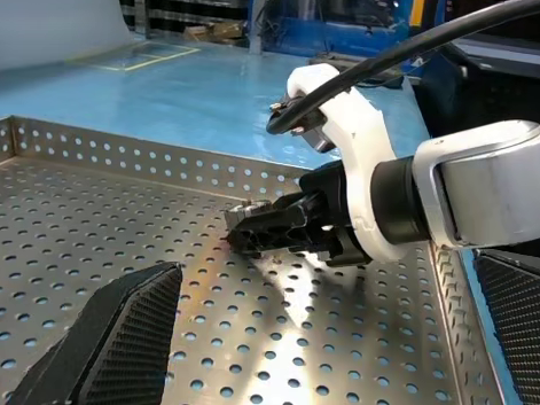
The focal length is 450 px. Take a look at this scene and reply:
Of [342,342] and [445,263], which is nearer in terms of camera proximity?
[342,342]

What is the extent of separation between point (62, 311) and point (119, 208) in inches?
4.60

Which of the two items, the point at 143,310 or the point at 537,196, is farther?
the point at 537,196

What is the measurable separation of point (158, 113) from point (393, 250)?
42.3cm

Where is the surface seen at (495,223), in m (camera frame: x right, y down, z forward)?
(0.103, 0.009, 0.203)

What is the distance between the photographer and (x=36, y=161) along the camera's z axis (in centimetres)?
41.0

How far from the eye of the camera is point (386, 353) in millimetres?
232

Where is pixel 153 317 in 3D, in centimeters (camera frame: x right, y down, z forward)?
(-2.3, 2.3, 8.9)

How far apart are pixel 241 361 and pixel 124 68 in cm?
70.9

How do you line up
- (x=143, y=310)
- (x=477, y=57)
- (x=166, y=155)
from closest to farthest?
1. (x=143, y=310)
2. (x=166, y=155)
3. (x=477, y=57)

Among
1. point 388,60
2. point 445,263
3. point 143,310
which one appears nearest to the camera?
point 143,310

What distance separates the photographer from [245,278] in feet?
0.92

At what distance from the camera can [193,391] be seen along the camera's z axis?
0.655 feet

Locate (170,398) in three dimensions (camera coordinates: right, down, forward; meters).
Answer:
(-0.043, 0.085, 0.195)

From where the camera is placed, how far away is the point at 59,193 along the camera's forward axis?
355 mm

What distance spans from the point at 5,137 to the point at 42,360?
1.304 feet

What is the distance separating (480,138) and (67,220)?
0.27m

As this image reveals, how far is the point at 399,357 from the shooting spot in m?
0.23

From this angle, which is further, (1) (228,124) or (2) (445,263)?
(1) (228,124)

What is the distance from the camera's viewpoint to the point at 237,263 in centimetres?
29.3

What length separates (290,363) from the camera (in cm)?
22.0

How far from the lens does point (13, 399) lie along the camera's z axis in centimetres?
6.3

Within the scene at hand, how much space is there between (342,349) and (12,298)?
17.7cm
